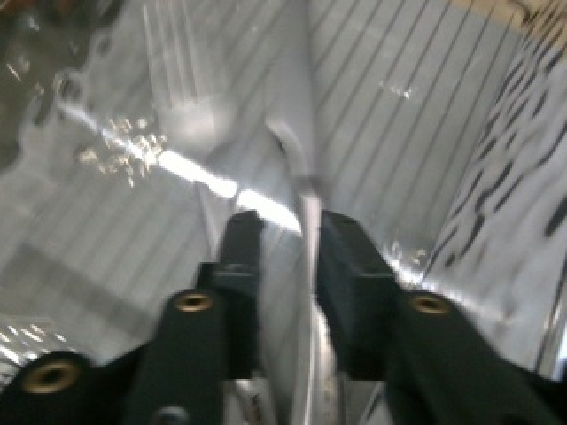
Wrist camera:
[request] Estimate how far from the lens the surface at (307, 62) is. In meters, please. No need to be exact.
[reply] 0.18 m
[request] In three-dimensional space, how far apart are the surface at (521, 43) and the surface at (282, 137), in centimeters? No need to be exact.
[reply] 13 cm
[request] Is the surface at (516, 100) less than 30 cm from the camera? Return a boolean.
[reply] true
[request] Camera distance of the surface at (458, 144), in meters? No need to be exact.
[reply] 0.18 m
